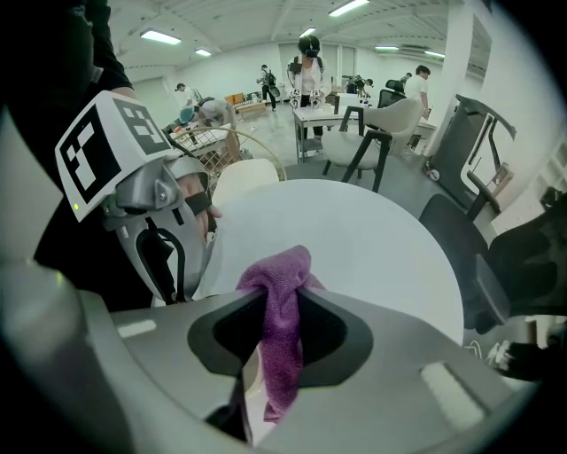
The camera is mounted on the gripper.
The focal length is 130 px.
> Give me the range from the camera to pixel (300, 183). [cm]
26.2 cm
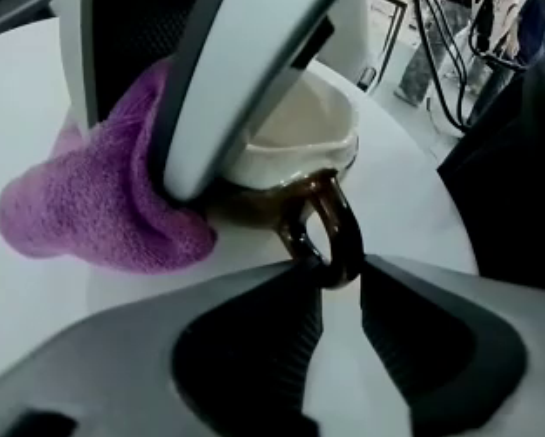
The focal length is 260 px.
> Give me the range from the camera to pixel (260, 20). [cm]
5.2 cm
